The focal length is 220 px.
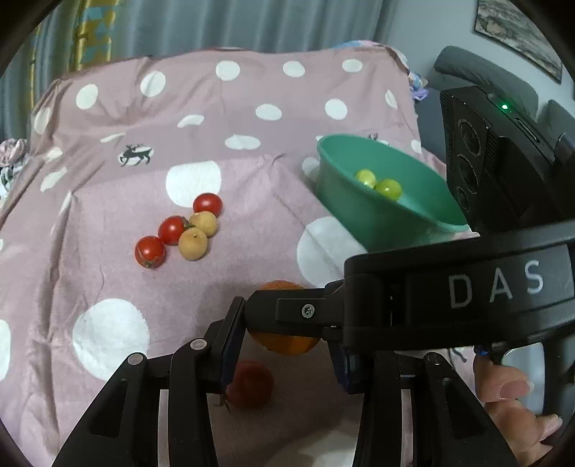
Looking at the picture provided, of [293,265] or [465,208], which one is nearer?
[465,208]

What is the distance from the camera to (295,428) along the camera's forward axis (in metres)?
0.096

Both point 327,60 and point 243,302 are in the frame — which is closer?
point 243,302

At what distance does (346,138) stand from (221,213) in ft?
0.632

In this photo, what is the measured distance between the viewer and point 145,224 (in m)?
0.191

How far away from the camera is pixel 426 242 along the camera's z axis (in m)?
0.163

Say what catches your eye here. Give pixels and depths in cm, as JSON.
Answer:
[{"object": "dull red fruit", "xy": [251, 384], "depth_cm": 10.0}, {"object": "green bowl", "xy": [363, 212], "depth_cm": 17.6}, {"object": "pink cloth", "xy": [251, 119], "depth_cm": 45.6}]

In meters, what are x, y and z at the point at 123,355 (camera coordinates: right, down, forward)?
(-0.112, 0.076, 0.108)

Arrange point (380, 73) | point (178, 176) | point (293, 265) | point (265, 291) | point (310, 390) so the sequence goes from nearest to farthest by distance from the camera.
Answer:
point (265, 291) → point (310, 390) → point (293, 265) → point (178, 176) → point (380, 73)

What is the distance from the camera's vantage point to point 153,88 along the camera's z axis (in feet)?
1.187

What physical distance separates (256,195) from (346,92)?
1.710 feet

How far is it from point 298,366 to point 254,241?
0.118m

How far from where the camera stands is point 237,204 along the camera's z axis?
236 millimetres

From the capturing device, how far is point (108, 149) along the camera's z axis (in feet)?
0.956

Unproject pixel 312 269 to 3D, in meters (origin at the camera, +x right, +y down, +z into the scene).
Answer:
(0.022, 0.021, 0.183)

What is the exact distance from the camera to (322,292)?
7.7 cm

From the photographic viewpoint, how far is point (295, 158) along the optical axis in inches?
11.52

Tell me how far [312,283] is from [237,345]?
102 mm
